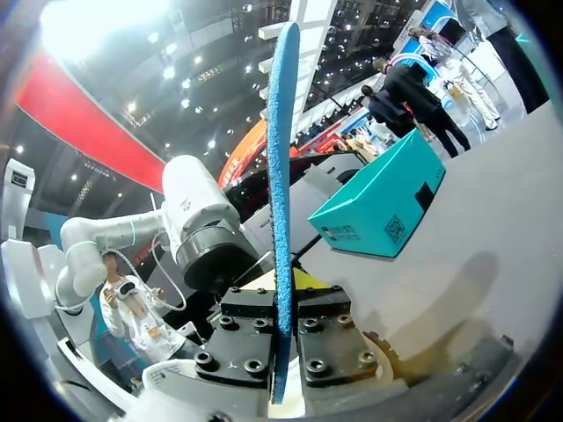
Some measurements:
quick q: the insole at (281, 176) farther from cam than point (176, 91)? Yes or no? no
How long would a straight line from the insole at (281, 176) to point (310, 244) be? approx. 266 cm
For point (310, 244) and point (398, 144), which is farther from the camera? point (310, 244)
